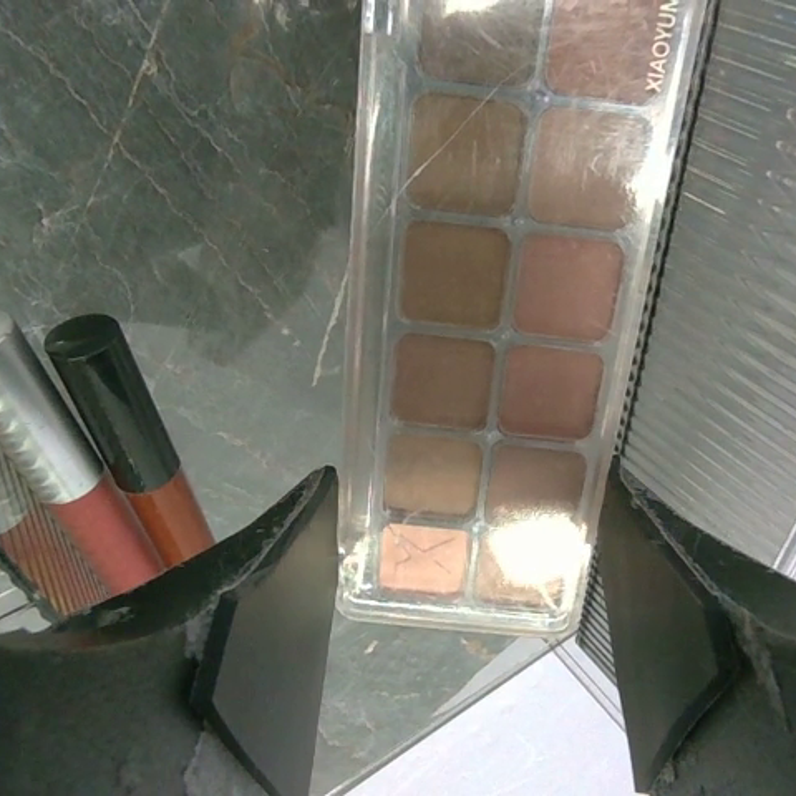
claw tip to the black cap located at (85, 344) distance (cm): 7.8
